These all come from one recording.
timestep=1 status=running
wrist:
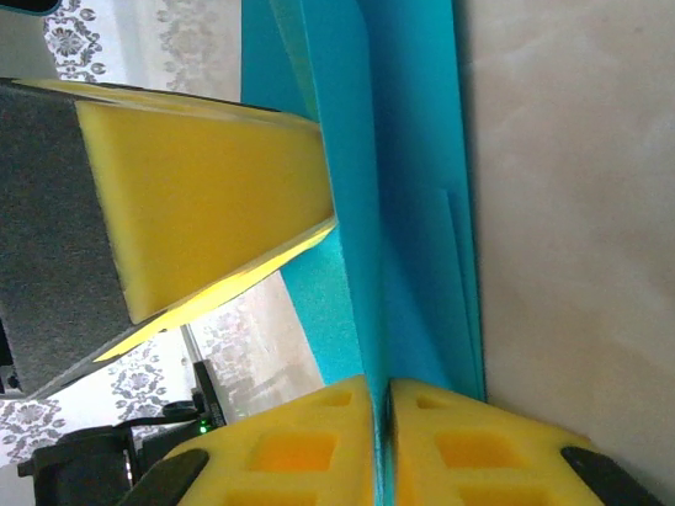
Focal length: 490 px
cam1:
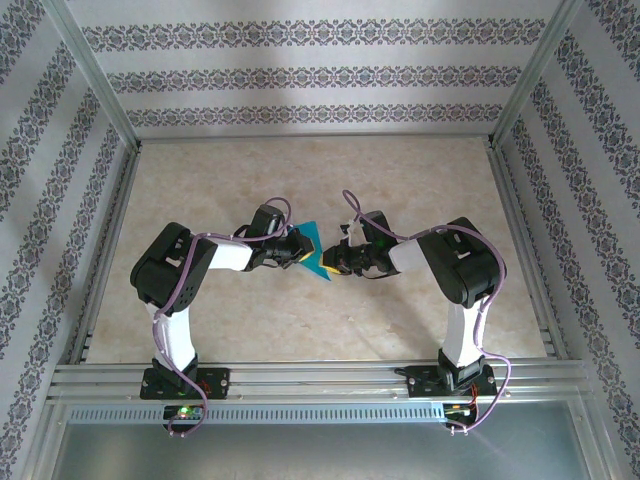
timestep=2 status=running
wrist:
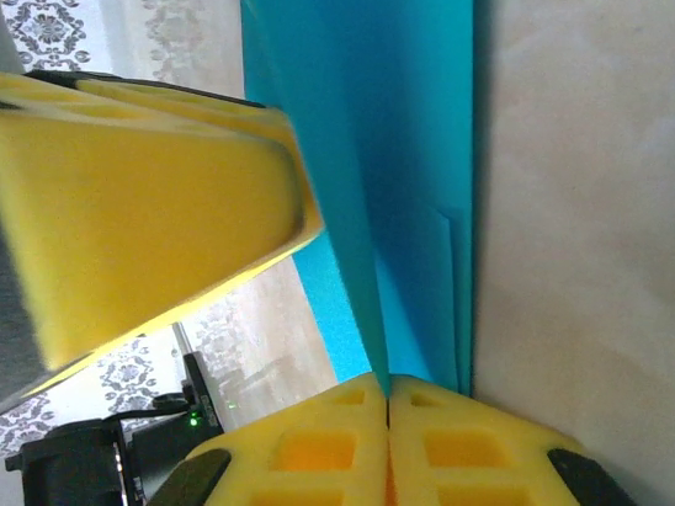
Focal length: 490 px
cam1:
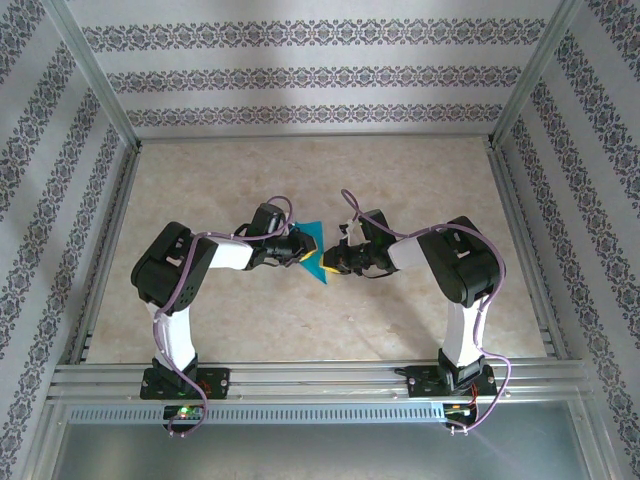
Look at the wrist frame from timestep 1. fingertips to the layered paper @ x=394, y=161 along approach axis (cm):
1.7
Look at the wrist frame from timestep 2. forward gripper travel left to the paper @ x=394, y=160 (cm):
1.0
